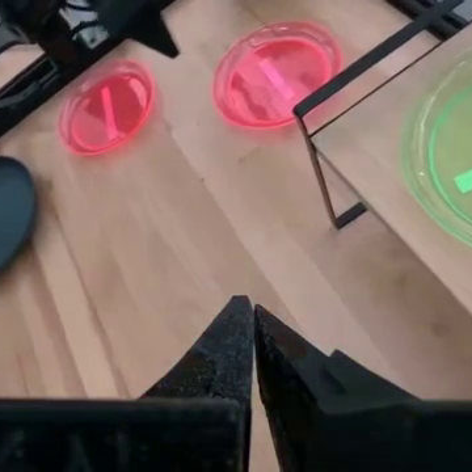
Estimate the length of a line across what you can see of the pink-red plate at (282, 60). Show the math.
Real size ≈ 15.9 cm
Edge pixels: (229, 120), (316, 25)
Apparent size = sqrt((316 - 229)^2 + (120 - 25)^2) = 129 px
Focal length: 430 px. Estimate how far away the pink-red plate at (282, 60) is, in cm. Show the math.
Depth = focal length * real size / apparent size = 430 * 15.9 / 129 = 53.0 cm
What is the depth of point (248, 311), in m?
0.10
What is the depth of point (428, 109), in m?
0.28
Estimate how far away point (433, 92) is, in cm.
28.4
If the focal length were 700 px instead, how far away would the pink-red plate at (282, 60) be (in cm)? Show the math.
Depth = focal length * real size / apparent size = 700 * 15.9 / 129 = 86.3 cm
